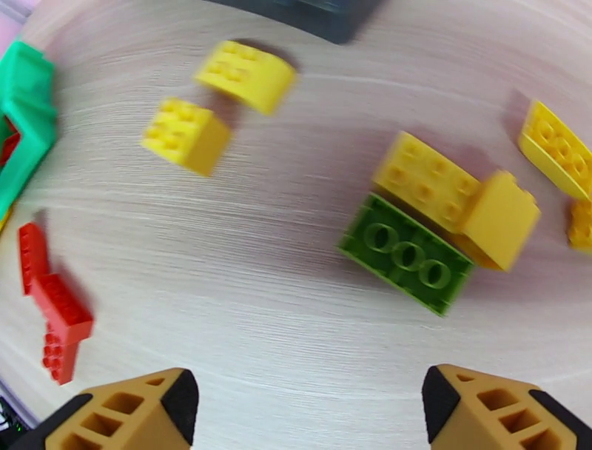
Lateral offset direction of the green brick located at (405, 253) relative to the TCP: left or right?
Right!
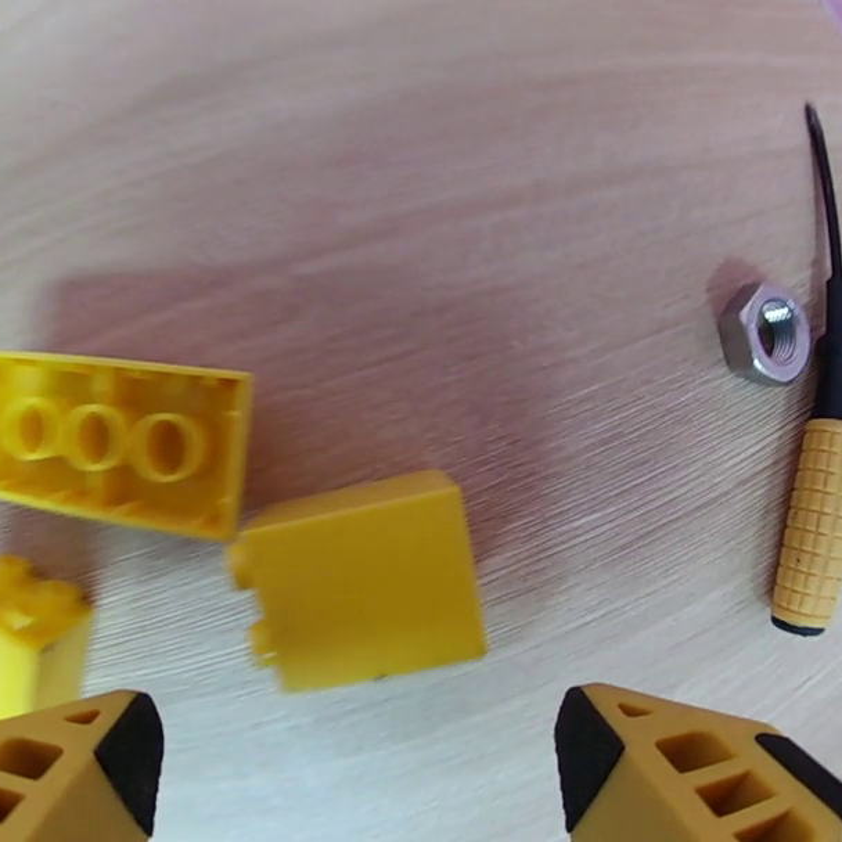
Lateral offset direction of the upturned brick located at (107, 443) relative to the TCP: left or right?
Left!
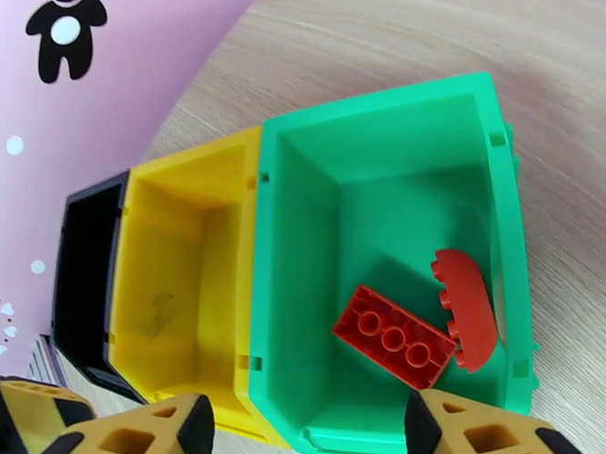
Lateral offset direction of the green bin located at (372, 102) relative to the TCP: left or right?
Right!
